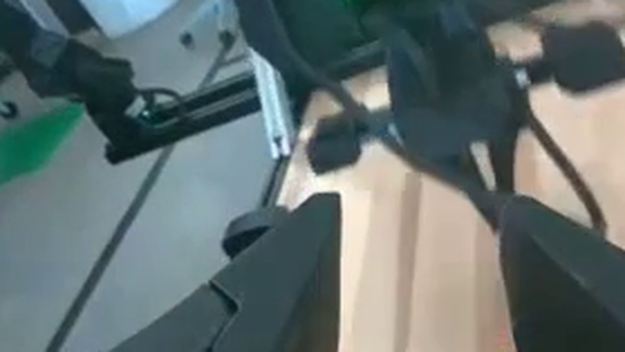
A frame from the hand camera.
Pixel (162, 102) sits 35.9 in from the camera.
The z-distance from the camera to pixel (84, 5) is 190.3 in.
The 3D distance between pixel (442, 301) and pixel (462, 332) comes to 1.2 in.
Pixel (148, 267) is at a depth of 100.9 in.
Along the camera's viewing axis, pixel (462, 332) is 17.2 in out.
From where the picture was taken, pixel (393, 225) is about 21.5 in away.
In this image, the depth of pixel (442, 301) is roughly 18.2 in.
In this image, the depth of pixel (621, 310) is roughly 2.7 in.
